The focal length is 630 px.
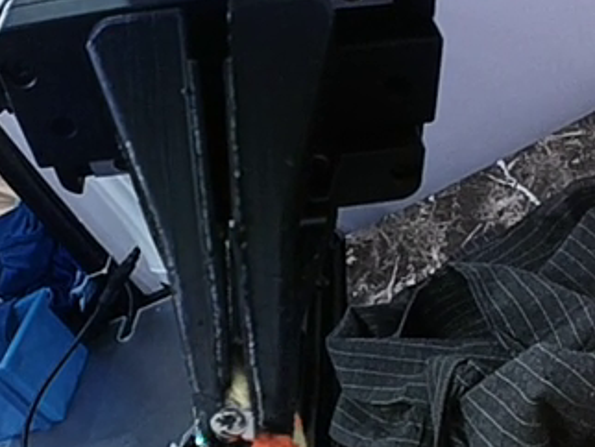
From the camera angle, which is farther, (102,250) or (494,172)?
(102,250)

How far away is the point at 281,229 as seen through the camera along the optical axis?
100mm

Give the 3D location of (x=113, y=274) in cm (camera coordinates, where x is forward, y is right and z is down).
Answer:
(83.1, -24.7, 7.1)

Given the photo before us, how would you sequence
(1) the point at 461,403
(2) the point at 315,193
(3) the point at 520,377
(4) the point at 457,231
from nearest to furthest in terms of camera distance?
(2) the point at 315,193 → (3) the point at 520,377 → (1) the point at 461,403 → (4) the point at 457,231

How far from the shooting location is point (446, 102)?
66.2cm

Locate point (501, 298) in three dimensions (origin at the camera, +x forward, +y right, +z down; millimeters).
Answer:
(390, 130, 49)

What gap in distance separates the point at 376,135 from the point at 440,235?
0.482m

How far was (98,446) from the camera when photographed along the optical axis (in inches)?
25.81

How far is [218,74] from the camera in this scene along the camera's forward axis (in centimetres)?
11.3

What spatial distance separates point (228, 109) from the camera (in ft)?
0.353

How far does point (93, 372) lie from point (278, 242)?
0.767 meters

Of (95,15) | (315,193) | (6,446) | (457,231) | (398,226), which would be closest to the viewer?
(95,15)

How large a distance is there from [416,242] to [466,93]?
0.171 metres

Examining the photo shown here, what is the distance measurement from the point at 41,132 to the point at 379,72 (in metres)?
0.083

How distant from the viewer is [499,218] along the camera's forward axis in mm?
588

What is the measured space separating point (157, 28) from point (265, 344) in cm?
6.1

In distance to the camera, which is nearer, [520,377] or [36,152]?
[36,152]

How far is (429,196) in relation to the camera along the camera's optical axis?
27.93 inches

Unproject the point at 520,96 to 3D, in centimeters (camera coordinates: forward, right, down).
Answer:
(65.3, 24.4, -13.4)

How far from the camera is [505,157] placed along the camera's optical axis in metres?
0.655

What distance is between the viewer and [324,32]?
11.1 cm

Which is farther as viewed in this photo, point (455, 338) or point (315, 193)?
point (455, 338)

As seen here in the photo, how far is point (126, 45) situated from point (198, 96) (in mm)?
18
